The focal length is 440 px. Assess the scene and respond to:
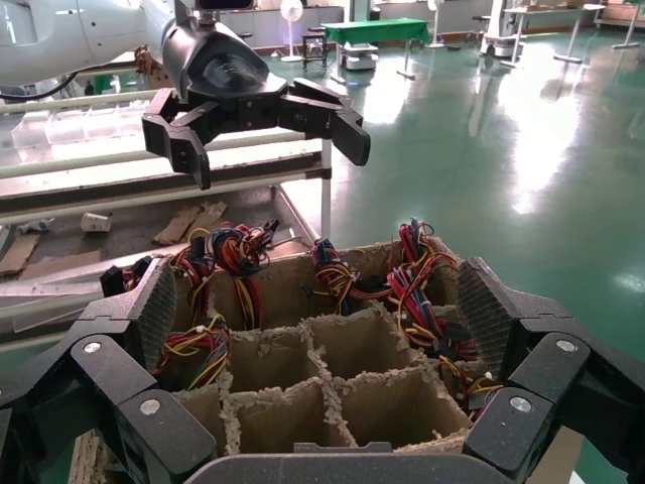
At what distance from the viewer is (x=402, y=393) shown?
39.8cm

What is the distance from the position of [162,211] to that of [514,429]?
172.2 centimetres

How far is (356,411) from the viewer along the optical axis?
15.40 inches

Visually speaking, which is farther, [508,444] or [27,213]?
[27,213]

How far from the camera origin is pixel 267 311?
1.714 feet

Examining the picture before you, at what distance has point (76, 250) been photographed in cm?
142.2

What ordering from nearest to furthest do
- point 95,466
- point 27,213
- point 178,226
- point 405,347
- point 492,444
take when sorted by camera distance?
point 492,444
point 95,466
point 405,347
point 27,213
point 178,226

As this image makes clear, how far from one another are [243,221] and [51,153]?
26.45 inches

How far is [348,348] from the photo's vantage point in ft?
1.557

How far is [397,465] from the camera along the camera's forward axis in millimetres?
65

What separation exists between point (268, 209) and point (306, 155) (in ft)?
1.883

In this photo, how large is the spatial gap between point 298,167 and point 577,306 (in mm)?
1397

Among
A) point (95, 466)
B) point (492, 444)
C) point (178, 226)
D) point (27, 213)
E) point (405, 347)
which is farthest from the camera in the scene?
point (178, 226)

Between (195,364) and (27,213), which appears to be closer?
(195,364)

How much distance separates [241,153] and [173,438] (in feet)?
3.752

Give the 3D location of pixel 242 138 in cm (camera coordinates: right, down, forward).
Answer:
(-20.1, -25.7, 108.3)

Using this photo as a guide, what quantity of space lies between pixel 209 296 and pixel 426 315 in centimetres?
23.1

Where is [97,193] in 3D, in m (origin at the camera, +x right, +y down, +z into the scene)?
(-0.552, -0.120, 1.031)

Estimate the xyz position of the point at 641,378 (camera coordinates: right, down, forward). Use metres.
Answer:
(0.065, 0.028, 0.095)

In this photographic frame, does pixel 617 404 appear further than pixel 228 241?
No

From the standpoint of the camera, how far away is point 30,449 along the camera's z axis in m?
0.083

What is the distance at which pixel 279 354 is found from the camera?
456 mm

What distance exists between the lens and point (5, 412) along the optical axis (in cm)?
7.6
